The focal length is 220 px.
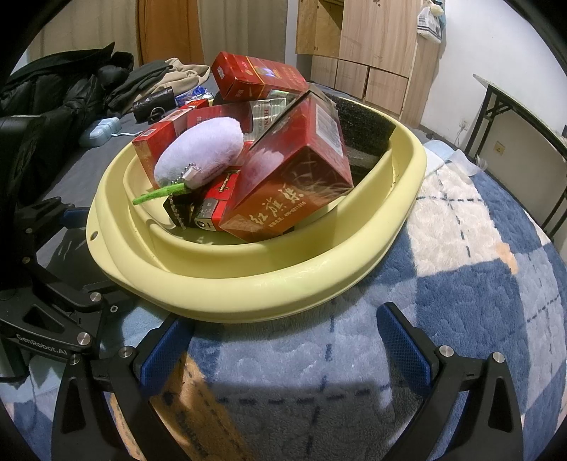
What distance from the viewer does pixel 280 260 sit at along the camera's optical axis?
105 mm

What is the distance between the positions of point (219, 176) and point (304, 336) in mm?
92

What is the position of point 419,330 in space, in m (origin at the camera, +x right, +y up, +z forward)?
(0.057, -0.036, 0.078)

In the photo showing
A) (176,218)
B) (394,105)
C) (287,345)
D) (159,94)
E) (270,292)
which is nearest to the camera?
(270,292)

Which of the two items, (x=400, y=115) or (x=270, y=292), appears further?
(x=400, y=115)

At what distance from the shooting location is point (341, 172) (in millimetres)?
74

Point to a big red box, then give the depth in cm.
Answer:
[294, 174], 7.6 cm

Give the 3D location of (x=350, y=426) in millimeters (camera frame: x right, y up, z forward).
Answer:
(28, -78, 69)

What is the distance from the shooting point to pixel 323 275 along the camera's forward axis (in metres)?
0.078

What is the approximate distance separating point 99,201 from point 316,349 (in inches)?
6.32

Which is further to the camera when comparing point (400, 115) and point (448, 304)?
point (400, 115)

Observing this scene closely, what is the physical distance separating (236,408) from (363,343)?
0.217ft

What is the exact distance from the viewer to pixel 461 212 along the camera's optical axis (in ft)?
0.452

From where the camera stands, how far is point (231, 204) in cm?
9.7

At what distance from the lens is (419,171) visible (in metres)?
0.118

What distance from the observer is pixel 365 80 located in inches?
48.09

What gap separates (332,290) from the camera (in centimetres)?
8.2

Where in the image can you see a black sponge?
(365, 121)
